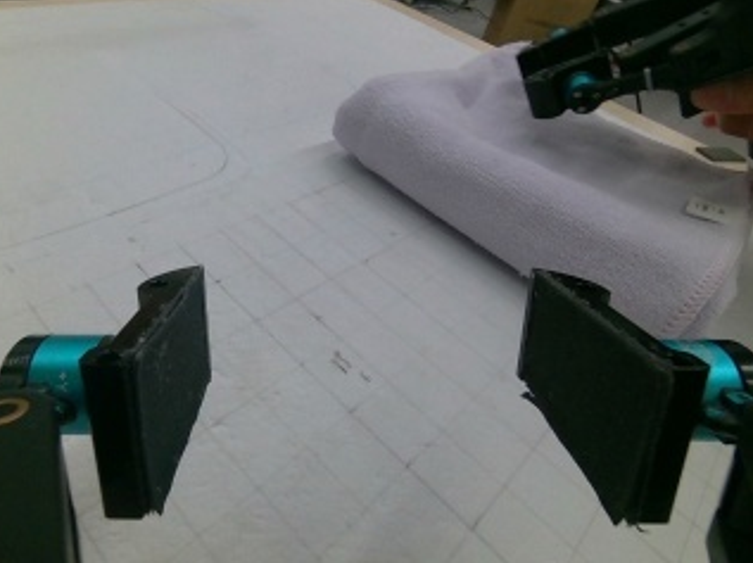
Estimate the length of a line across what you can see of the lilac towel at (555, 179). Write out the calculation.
Actual span ≈ 17.6 cm
Edge pixels: (374, 80), (735, 277)
Span in the image = √((735 - 374)² + (277 - 80)²) = 411 px
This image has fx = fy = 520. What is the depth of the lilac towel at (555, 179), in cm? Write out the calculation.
Depth = focal length × actual span / span in the image = 520 × 17.6 / 411 = 22.3 cm
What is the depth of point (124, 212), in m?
0.22
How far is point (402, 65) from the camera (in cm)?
41.4
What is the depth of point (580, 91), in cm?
24.9
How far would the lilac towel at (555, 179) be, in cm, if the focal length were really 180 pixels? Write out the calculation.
Depth = focal length × actual span / span in the image = 180 × 17.6 / 411 = 7.7 cm
